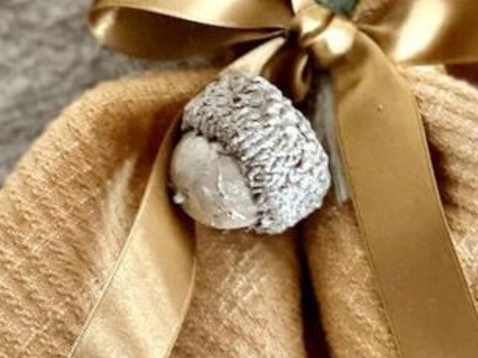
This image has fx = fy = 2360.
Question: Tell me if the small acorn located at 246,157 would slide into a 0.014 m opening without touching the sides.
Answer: No

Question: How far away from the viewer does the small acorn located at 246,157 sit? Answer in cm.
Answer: That's 44.2 cm.

